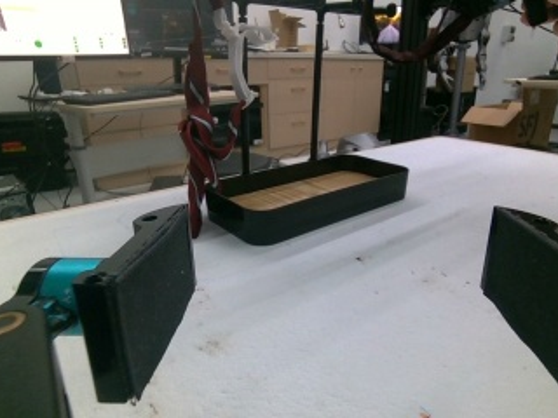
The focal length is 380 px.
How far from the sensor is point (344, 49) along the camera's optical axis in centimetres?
341.2

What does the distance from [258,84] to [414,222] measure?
263.8cm

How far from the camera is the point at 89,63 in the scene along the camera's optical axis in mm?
2222

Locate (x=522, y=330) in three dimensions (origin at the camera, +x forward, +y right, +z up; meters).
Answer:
(0.081, 0.054, -0.027)

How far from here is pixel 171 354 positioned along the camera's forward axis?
0.639 feet

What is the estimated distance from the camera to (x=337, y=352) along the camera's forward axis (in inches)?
7.53

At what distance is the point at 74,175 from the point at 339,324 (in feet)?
8.91

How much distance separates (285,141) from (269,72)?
1.813 feet

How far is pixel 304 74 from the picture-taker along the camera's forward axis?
2.97 metres

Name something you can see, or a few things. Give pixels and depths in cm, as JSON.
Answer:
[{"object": "tray", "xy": [307, 204], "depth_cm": 31.2}]

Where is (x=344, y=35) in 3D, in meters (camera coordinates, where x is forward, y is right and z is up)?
(3.384, 0.595, 1.569)

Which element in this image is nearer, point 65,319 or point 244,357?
point 65,319

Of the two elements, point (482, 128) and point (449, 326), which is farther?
point (482, 128)

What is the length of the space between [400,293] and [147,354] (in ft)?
0.64

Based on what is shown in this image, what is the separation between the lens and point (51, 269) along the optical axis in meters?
0.08

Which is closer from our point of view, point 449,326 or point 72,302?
point 72,302

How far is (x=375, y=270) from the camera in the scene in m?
0.26

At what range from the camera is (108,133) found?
2.24 metres
